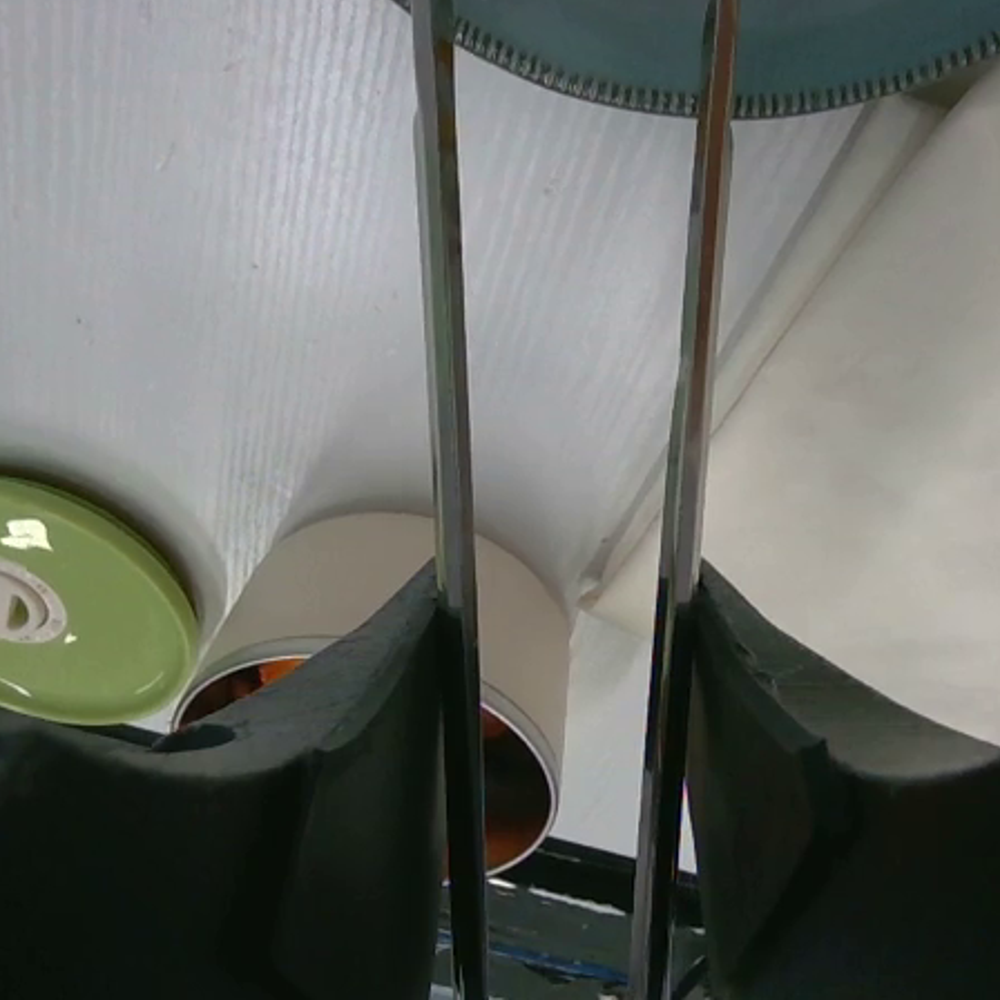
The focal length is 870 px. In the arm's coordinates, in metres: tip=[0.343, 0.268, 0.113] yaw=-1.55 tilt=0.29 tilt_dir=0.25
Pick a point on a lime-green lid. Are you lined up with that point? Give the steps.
Lime-green lid: pixel (16, 588)
Going straight down, the gripper lands at: (597, 314)
Offset right in the picture ≈ -0.197 m
Offset up in the picture ≈ -0.104 m
Picture right, in the arm's axes = (cos(yaw), sin(yaw)) = (cos(-1.55), sin(-1.55)) = (0.021, -1.000)
Picture up, in the arm's axes = (-sin(yaw), cos(yaw)) = (1.000, 0.021)
Move = offset right × picture right + offset up × picture up = -0.197 × (0.021, -1.000) + (-0.104) × (1.000, 0.021) = (-0.108, 0.195) m
Target = tip + move = (0.343, 0.268) + (-0.108, 0.195) = (0.235, 0.463) m
Distance to move = √((-0.108)² + 0.195²) = 0.223 m
Lined up (within 0.02 m)? 0.223 ≥ 0.02, so no
